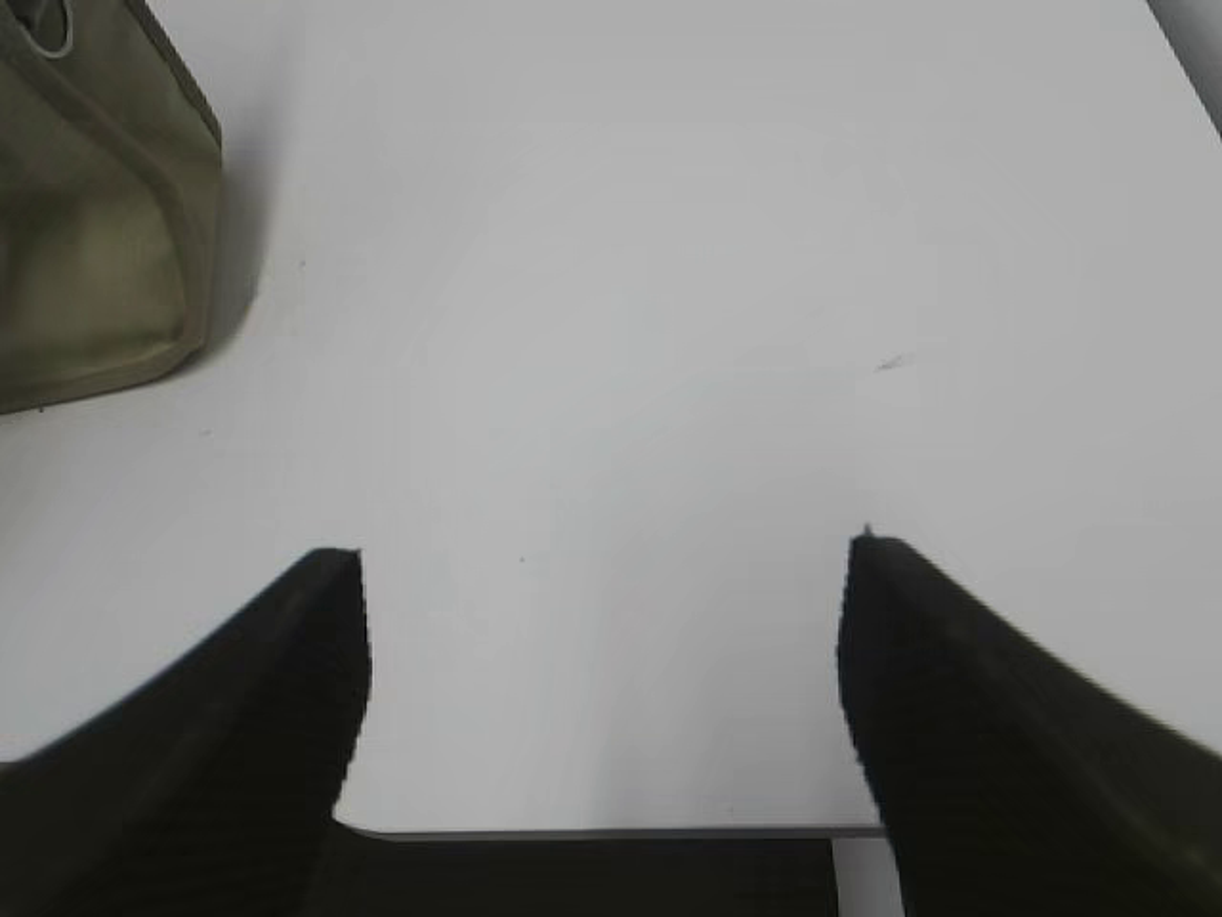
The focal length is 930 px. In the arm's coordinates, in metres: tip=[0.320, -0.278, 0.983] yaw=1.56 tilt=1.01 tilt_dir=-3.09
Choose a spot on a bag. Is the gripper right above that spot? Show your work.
Bag: at (107, 125)
Spot straight below the gripper: (671, 872)
Error right in the image ≈ -0.189 m
Error up in the image ≈ 0.240 m
Image right, in the arm's axes = (cos(yaw), sin(yaw)) = (cos(1.56), sin(1.56)) = (0.011, 1.000)
Image up, in the arm's axes = (-sin(yaw), cos(yaw)) = (-1.000, 0.011)
Move = error right × image right + error up × image up = -0.189 × (0.011, 1.000) + 0.240 × (-1.000, 0.011) = (-0.242, -0.186) m
New position = tip + move = (0.320, -0.278) + (-0.242, -0.186) = (0.078, -0.464) m
Length of the move = √((-0.242)² + (-0.186)²) = 0.305 m
Lined up (within 0.02 m)? 0.305 ≥ 0.02, so no
